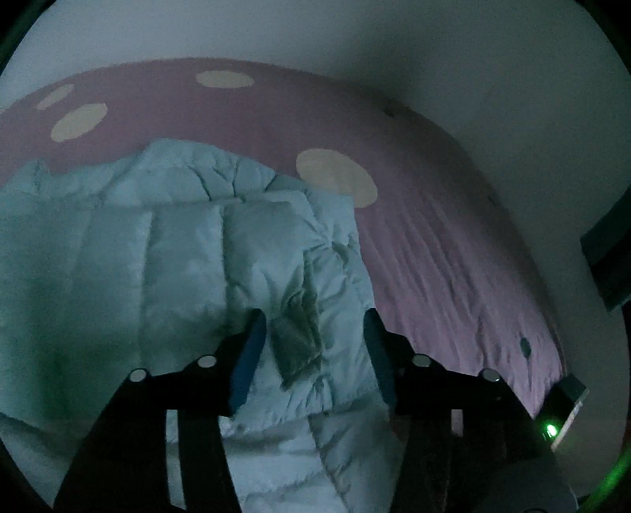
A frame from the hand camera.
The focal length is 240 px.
Identify the one closer to the camera: the surface at (361, 241) or the surface at (511, 193).
Answer:
the surface at (361, 241)
How much more remote from the camera is the surface at (280, 129) than the surface at (249, 349)? Roughly is fine.
Answer:
23 cm
How much distance separates the camera from the surface at (473, 192)? Roughly is fine.
Answer:
50 cm
What's the range from the camera to the surface at (506, 311)? Roughly is fine.
Answer:
31 cm
So how far away from us is the surface at (378, 233) in this picture? Roughly is fine.
Answer:
27 cm
What's the 3D distance the surface at (511, 193) to the surface at (361, 241)? Roughly is fine.
Answer:
73 cm
How far off is the surface at (378, 233) from the surface at (473, 192)? Roughly is fine.
Answer:
42 cm
